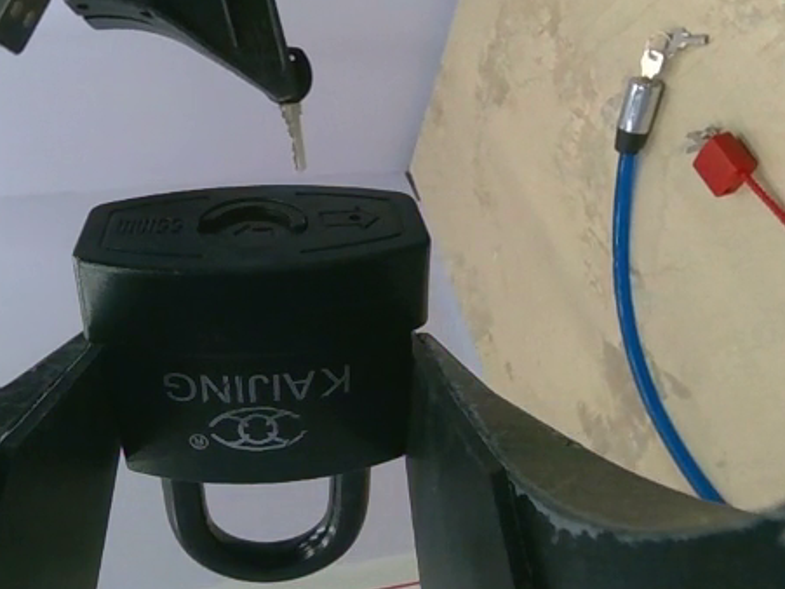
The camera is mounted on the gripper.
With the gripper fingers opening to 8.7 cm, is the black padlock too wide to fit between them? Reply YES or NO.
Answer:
NO
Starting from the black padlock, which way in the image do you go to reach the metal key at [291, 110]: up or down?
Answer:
Up
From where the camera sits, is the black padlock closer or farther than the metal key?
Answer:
Closer
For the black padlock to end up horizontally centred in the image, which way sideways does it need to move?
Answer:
Right
